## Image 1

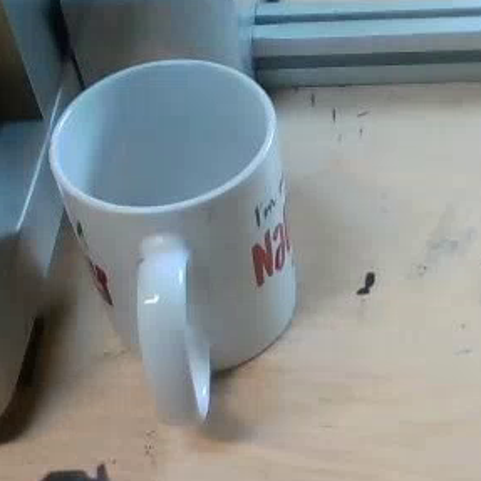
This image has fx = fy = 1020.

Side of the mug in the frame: left.
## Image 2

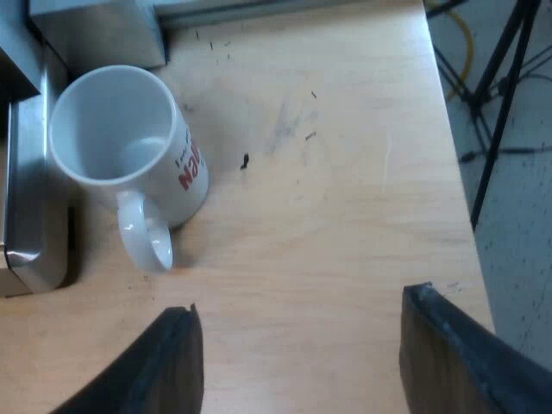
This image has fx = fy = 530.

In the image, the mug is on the left.
